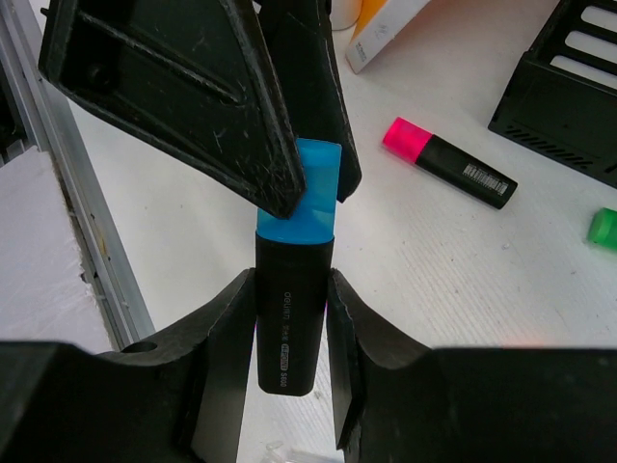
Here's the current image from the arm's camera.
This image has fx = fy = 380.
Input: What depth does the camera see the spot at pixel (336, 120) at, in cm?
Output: 15.4
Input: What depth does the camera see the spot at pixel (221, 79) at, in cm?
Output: 10.7
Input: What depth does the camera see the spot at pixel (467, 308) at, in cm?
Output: 27.6
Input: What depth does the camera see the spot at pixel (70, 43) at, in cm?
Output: 10.5
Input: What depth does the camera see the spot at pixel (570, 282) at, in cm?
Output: 26.3
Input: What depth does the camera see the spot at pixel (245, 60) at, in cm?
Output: 10.3
